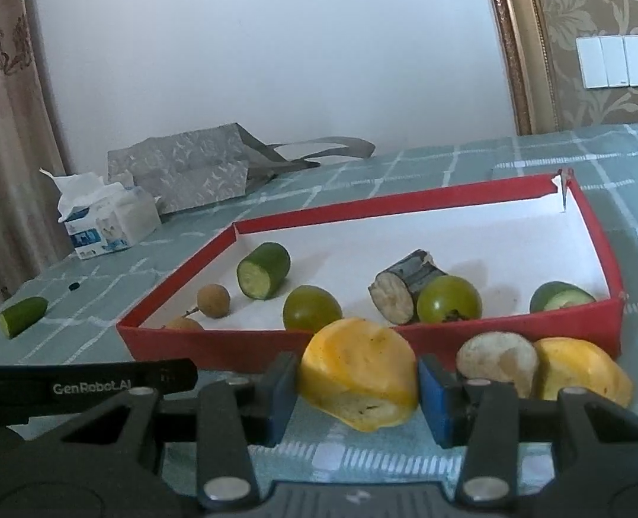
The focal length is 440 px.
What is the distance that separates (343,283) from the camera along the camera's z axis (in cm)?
32.4

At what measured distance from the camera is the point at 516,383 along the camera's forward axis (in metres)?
0.150

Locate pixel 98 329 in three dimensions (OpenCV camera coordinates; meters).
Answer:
(-0.211, 0.066, 0.380)

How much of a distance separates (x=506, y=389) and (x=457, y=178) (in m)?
0.443

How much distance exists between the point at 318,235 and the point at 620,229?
0.261 meters

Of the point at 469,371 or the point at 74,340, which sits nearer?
the point at 469,371

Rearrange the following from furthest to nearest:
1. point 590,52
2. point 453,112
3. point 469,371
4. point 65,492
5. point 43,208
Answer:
point 43,208 > point 453,112 > point 590,52 > point 469,371 > point 65,492

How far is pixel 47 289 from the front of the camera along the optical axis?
1.840 feet

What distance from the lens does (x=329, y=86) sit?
0.854 m

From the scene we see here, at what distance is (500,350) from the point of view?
0.165 m

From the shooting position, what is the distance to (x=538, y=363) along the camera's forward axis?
0.509ft

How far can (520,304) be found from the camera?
0.769 feet

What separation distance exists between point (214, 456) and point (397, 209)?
33.0 centimetres

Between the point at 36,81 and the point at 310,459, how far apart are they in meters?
1.396

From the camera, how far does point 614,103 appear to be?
0.593 meters

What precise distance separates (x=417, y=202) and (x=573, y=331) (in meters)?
0.215

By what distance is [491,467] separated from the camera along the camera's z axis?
0.060 m

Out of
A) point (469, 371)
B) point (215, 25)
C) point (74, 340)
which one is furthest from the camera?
point (215, 25)

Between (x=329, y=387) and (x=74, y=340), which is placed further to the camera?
(x=74, y=340)

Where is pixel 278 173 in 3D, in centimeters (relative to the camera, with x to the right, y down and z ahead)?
(-7.3, -15.0, 76.7)

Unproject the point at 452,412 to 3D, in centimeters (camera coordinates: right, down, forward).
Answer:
(2.8, 3.3, 8.8)

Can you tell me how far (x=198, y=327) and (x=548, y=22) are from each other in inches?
27.34

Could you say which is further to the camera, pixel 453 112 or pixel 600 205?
pixel 453 112
